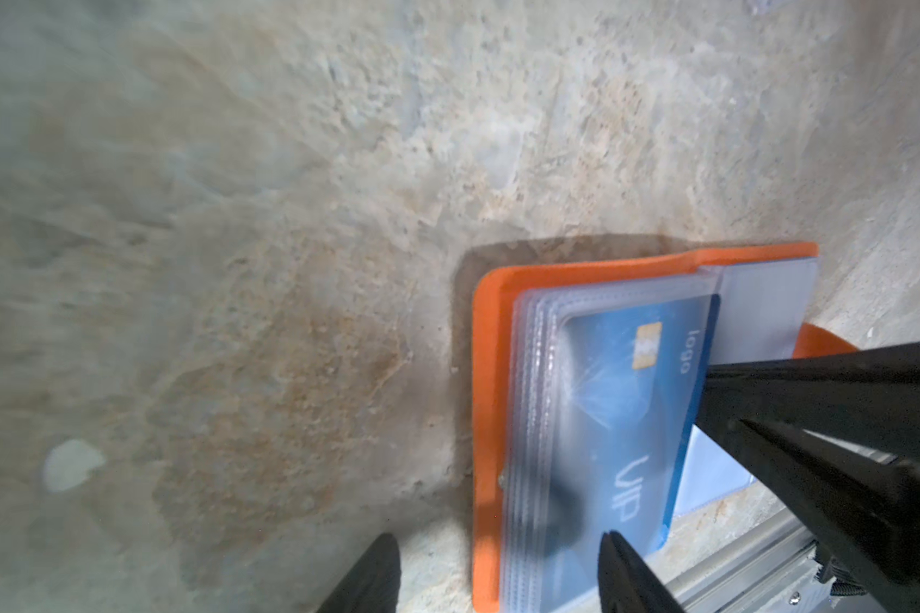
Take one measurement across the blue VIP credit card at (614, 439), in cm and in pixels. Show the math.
True size: about 9.4 cm
Edge pixels: (584, 593), (641, 305)
Size in pixels = sqrt((641 - 584)^2 + (593 - 305)^2) = 294 px
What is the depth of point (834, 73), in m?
0.118
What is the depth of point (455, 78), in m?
0.069
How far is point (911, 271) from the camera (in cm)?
19.6
